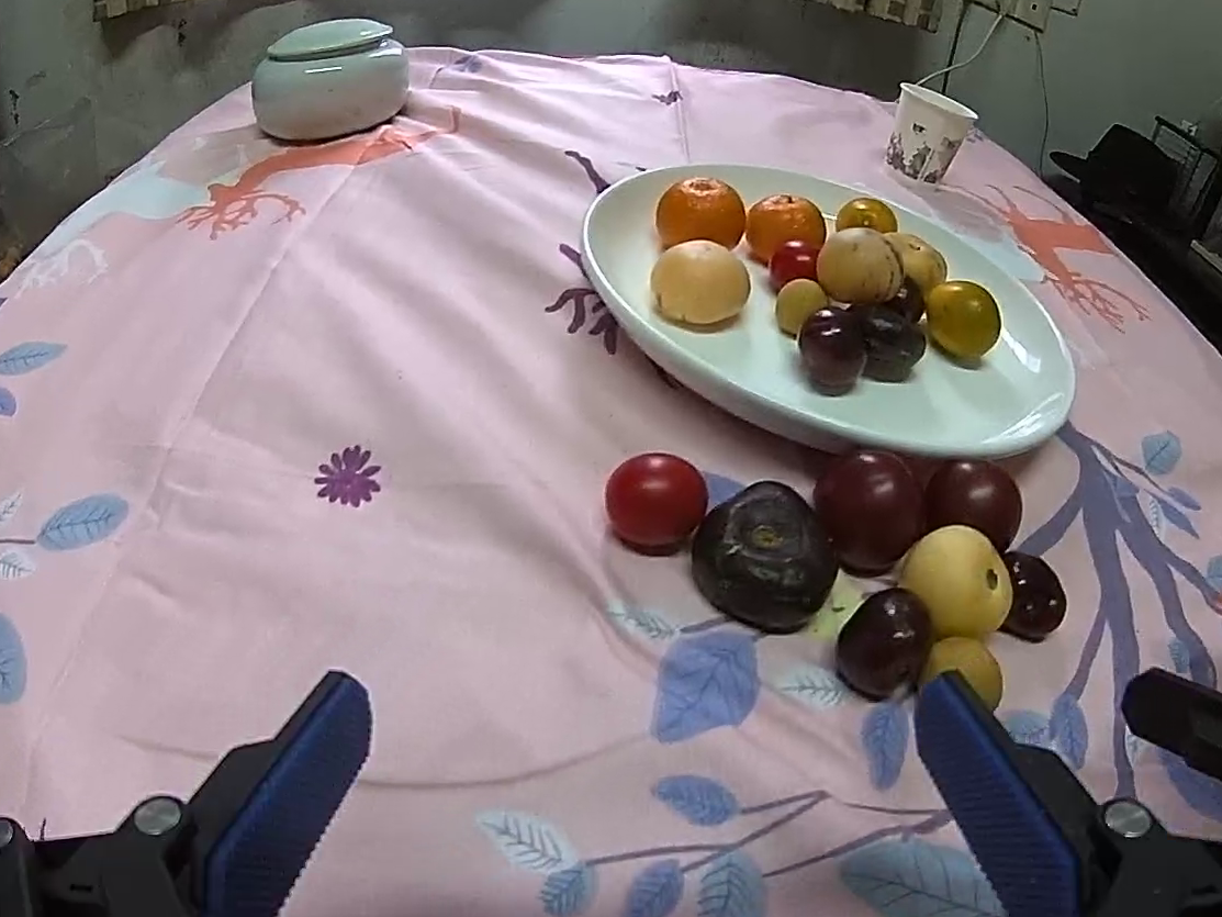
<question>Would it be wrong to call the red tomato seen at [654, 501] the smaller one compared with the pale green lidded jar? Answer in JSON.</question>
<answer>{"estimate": "no"}</answer>
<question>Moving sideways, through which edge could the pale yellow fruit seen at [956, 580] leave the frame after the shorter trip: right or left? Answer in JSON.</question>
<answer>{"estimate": "right"}</answer>
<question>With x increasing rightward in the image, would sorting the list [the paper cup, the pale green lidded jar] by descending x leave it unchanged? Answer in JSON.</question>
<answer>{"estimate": "yes"}</answer>
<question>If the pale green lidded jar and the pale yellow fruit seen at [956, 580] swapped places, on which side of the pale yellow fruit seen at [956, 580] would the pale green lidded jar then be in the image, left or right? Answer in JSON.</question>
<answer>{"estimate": "right"}</answer>
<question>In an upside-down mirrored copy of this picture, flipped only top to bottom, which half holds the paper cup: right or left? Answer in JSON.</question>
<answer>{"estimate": "right"}</answer>
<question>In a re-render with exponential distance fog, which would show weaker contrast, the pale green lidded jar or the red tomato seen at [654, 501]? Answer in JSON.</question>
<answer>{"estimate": "the pale green lidded jar"}</answer>
